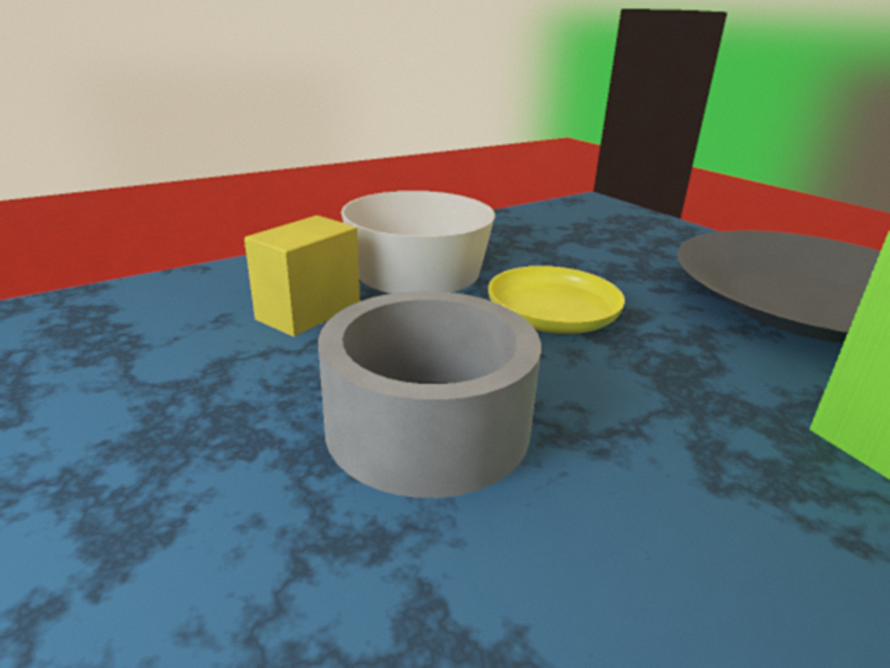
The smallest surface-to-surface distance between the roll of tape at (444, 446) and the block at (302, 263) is 3 inches.
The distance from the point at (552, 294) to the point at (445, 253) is 3 inches.
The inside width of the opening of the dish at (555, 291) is 3 inches.
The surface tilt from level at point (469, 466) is 90 degrees.
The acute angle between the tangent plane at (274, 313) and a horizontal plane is 90 degrees.
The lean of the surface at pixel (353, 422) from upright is 0 degrees.
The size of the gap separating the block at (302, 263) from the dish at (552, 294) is 3 inches.
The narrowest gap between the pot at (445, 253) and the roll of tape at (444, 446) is 4 inches.
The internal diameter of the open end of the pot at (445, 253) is 4 inches.
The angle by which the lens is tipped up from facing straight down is 62 degrees.
